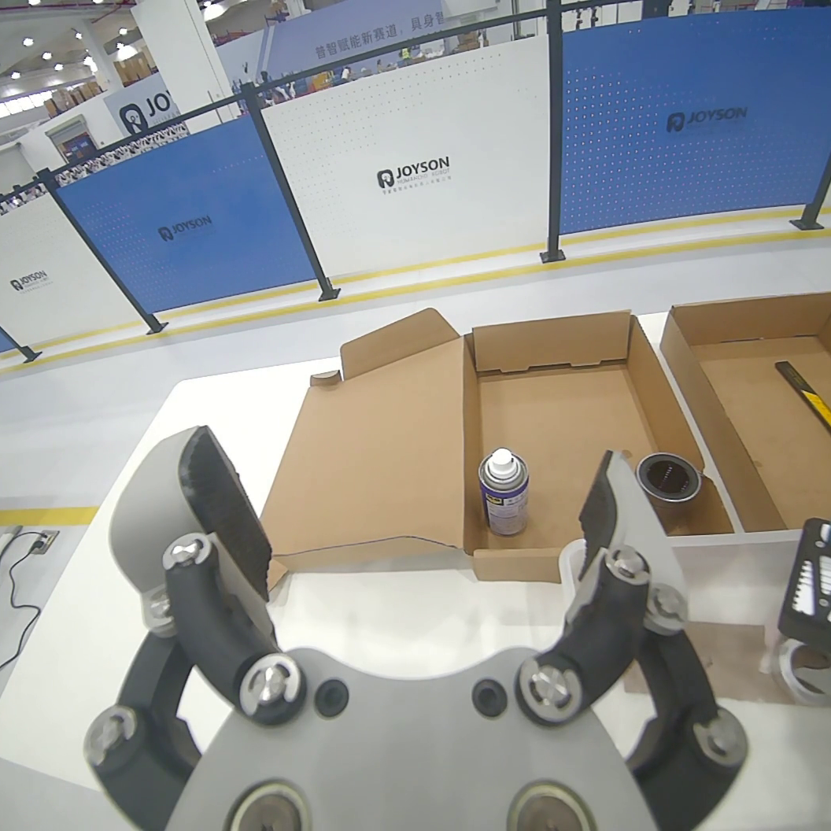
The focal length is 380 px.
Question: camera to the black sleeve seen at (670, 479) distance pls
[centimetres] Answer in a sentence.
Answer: From the viewpoint of this photo, the black sleeve seen at (670, 479) is 33.0 centimetres away.

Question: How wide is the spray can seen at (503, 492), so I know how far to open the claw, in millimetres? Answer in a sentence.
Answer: The real width of the spray can seen at (503, 492) is roughly 41 millimetres.

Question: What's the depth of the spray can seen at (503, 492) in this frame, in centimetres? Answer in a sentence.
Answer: From where the picture was taken, the spray can seen at (503, 492) is about 32.5 centimetres away.

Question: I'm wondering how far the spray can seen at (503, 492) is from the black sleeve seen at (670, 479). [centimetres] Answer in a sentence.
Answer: The actual distance between the black sleeve seen at (670, 479) and the spray can seen at (503, 492) is close to 15.2 centimetres.

